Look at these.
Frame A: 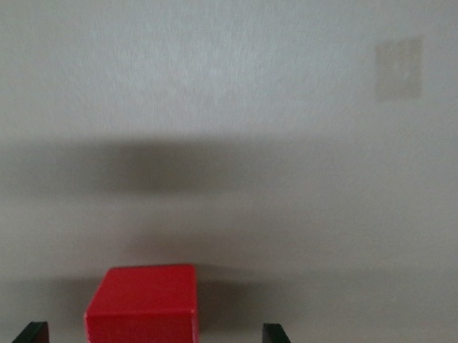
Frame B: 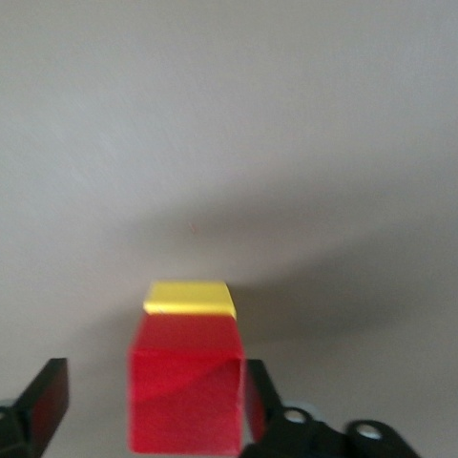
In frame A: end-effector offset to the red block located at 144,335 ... left by 0.2 in, down by 0.1 in and back by 0.0 in
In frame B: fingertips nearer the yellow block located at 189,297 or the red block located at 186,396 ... the red block
